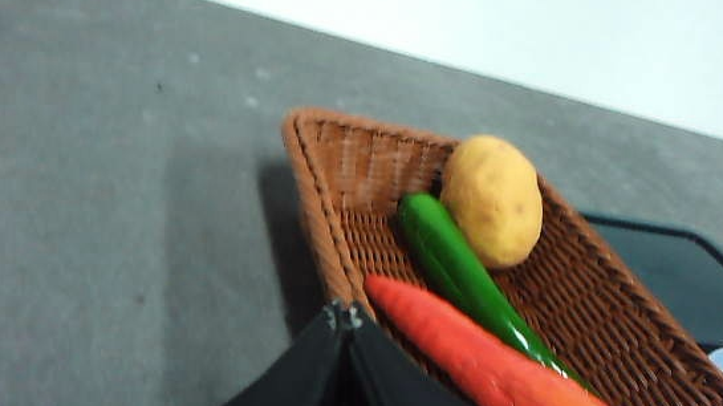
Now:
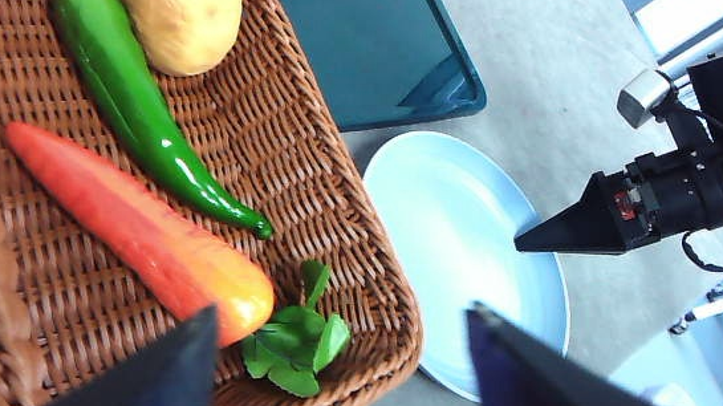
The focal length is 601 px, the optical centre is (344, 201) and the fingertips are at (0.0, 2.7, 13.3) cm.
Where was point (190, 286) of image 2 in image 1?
[534, 404]
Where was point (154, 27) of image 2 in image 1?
[473, 221]
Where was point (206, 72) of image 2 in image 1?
[512, 268]
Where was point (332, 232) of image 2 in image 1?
[675, 400]
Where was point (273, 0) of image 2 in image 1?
[570, 207]
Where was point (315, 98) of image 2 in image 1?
[626, 273]
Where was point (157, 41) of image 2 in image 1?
[475, 233]
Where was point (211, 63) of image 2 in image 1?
[519, 253]
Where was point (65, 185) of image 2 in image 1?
[413, 312]
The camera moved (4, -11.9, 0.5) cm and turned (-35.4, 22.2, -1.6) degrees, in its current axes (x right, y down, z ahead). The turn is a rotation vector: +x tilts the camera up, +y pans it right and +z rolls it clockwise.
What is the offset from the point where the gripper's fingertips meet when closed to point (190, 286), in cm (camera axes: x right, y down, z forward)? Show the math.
Same point in image 1: (534, 404)
Lens distortion: small
Without the rotation = (534, 404) rotated by (35.4, -22.2, 1.6) degrees = (287, 17)
Disparity in y = 17 - 286 = -269 px
Pixels from centre = 17 - 201 = -184 px
Depth = (focal length * move down - pixels from centre * move ahead) / disparity = (601 * (-11.9) - (-184) * 0.5) / (-269) = (-7151.9 - (-92)) / (-269) = -7059.9 / (-269) = 26.2 cm
Right of the camera = (x - centre x) * depth / focal length = (190 - 344) * 26.2 / 601 = -6.7 cm
Down from the camera = (y - centre y) * depth / focal length = (286 - 201) * 26.2 / 601 = 3.7 cm
From the fingertips = (right, down, depth) - fingertips = (-6.7, 3.7, 26.2) - (0.0, 2.7, 13.3) = (-6.7, 1.0, 12.9) cm
Is that point where the fingertips would close? no
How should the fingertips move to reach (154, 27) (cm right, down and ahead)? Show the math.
Same point in image 1: (473, 221)
Lens distortion: small
Without the rotation = (473, 221) rotated by (35.4, -22.2, 1.6) degrees = (236, -200)
Disparity in y = -200 - 27 = -227 px
Pixels from centre = -200 - 201 = -401 px
Depth = (focal length * move down - pixels from centre * move ahead) / disparity = (601 * (-11.9) - (-401) * 0.5) / (-227) = (-7151.9 - (-200.5)) / (-227) = -6951.4 / (-227) = 30.6 cm
Right of the camera = (x - centre x) * depth / focal length = (154 - 344) * 30.6 / 601 = -9.7 cm
Down from the camera = (y - centre y) * depth / focal length = (27 - 201) * 30.6 / 601 = -8.9 cm
From the fingertips = (right, down, depth) - fingertips = (-9.7, -8.9, 30.6) - (0.0, 2.7, 13.3) = (-9.7, -11.6, 17.3) cm
Is that point where the fingertips would close? no
